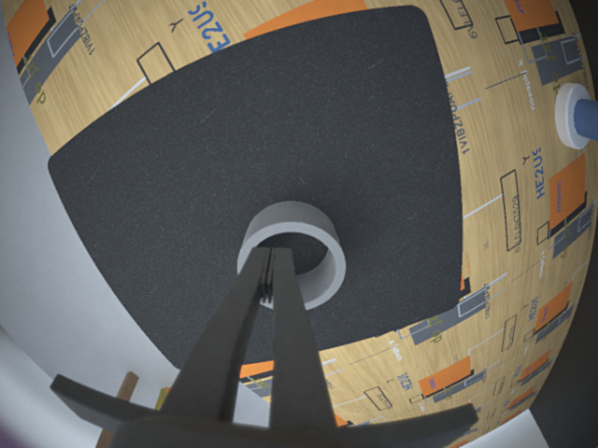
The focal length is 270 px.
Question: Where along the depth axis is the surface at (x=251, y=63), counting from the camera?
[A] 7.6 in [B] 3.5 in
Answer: [A] 7.6 in

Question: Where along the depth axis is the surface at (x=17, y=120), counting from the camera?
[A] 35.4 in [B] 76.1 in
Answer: [A] 35.4 in

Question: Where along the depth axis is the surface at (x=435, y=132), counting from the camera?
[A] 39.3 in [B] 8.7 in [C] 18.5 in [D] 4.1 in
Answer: [B] 8.7 in

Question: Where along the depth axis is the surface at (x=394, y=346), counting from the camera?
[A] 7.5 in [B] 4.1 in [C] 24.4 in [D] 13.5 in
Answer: [D] 13.5 in

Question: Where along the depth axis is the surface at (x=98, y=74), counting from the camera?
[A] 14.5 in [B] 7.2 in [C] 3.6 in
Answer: [B] 7.2 in

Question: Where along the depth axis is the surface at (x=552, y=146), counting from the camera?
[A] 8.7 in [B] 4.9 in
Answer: [A] 8.7 in

